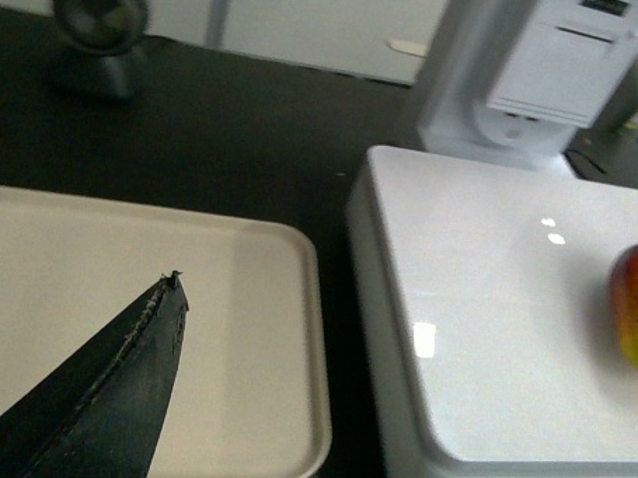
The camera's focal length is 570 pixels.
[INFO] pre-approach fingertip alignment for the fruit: Right 179 mm, down 209 mm
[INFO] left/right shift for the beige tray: Left 256 mm
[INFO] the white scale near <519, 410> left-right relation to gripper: Right
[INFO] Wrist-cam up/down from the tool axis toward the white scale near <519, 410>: Down
